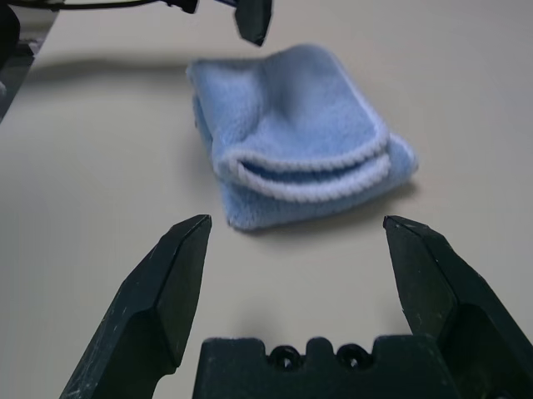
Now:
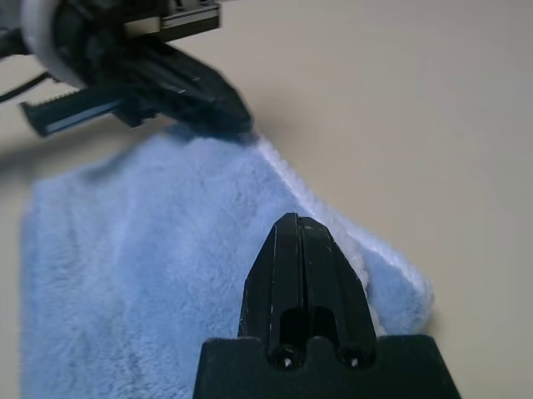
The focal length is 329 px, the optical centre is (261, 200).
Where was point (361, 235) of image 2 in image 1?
[368, 113]
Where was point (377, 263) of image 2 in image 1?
[373, 126]
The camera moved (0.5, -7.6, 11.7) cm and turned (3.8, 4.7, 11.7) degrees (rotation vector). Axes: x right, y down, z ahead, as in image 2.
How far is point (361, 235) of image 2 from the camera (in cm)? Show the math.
Same point in image 1: (368, 113)
Lens distortion: small
With the camera's turn undone = (368, 113) rotated by (-3.8, -4.7, -11.7) degrees = (321, 121)
Shift in y = 121 - 235 = -114 px
Pixels from centre = 121 - 200 = -79 px
Depth = (focal length * move down - pixels from centre * move ahead) / shift = (329 * (-7.6) - (-79) * 11.7) / (-114) = (-2500.4 - (-924.3)) / (-114) = -1576.1 / (-114) = 13.8 cm
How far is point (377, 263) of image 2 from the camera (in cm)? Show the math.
Same point in image 1: (373, 126)
Lens distortion: small
With the camera's turn undone = (373, 126) rotated by (-3.8, -4.7, -11.7) degrees = (328, 132)
Shift in y = 132 - 263 = -131 px
Pixels from centre = 132 - 200 = -68 px
Depth = (focal length * move down - pixels from centre * move ahead) / shift = (329 * (-7.6) - (-68) * 11.7) / (-131) = (-2500.4 - (-795.6)) / (-131) = -1704.8 / (-131) = 13.0 cm
